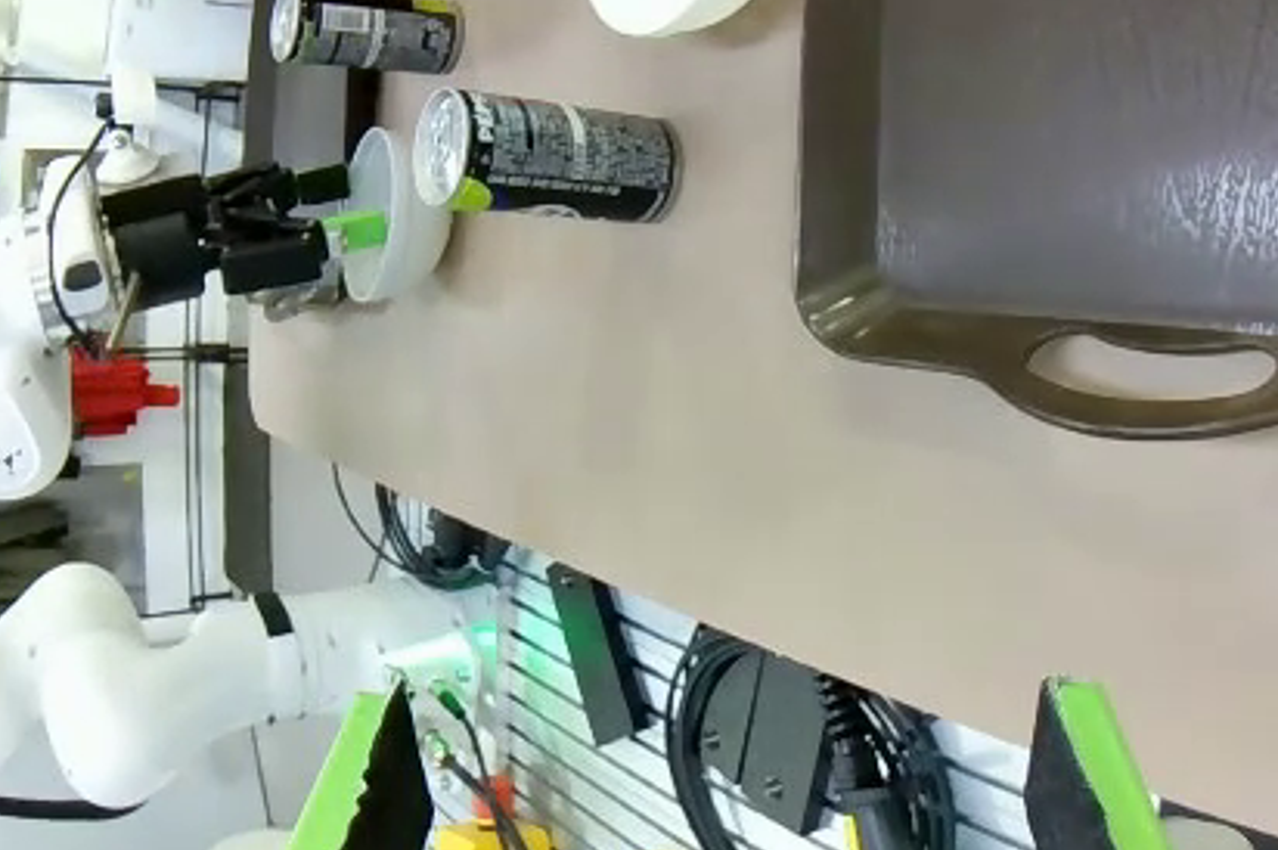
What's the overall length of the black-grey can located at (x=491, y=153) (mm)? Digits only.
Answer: 121
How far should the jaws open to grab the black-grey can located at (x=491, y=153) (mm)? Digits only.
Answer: 49
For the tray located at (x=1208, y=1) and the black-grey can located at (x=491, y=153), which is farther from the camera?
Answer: black-grey can
